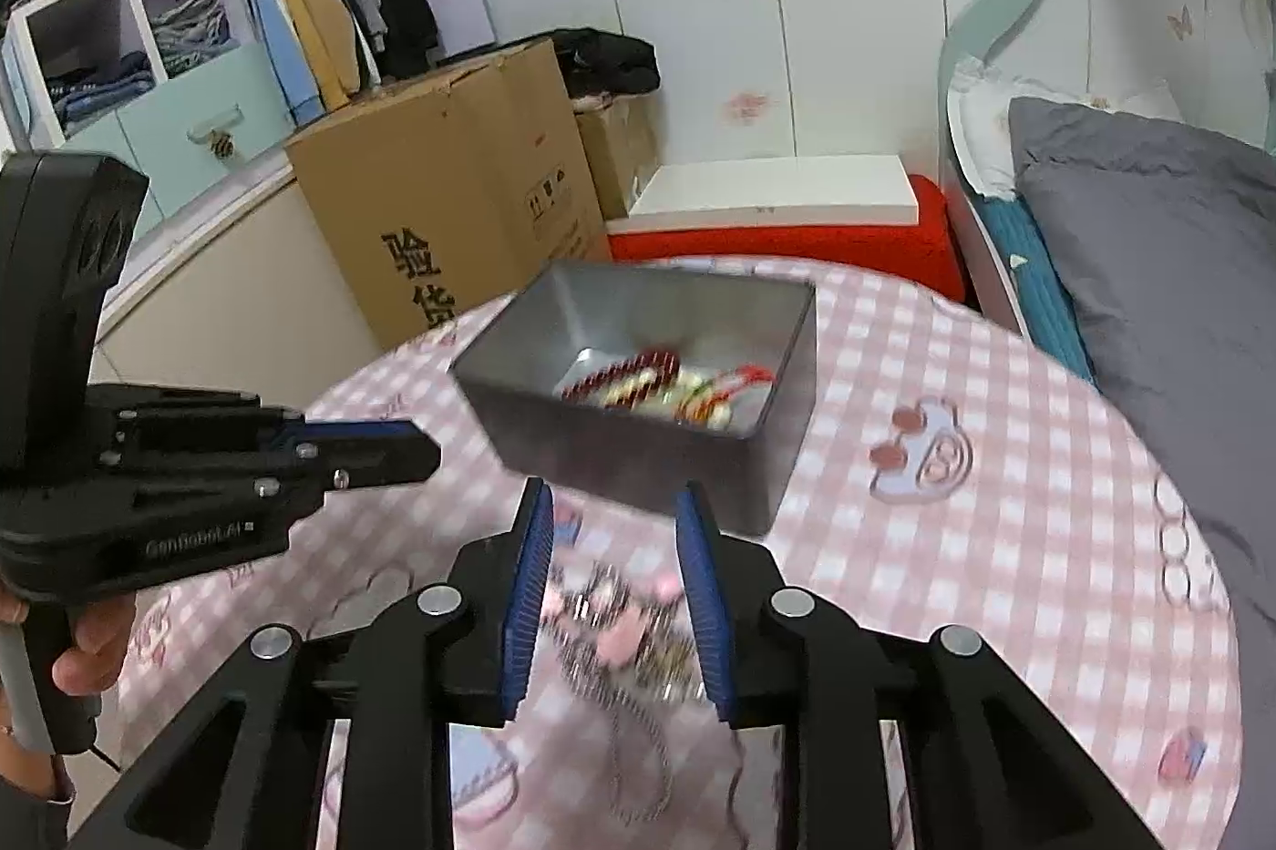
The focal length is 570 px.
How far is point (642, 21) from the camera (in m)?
1.193
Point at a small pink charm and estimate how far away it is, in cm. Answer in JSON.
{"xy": [620, 640], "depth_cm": 19.6}
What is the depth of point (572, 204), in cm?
102.5
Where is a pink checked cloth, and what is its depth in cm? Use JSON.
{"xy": [1045, 534], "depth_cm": 17.4}
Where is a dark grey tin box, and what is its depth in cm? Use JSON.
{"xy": [721, 320], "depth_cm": 27.0}
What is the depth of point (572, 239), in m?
1.027
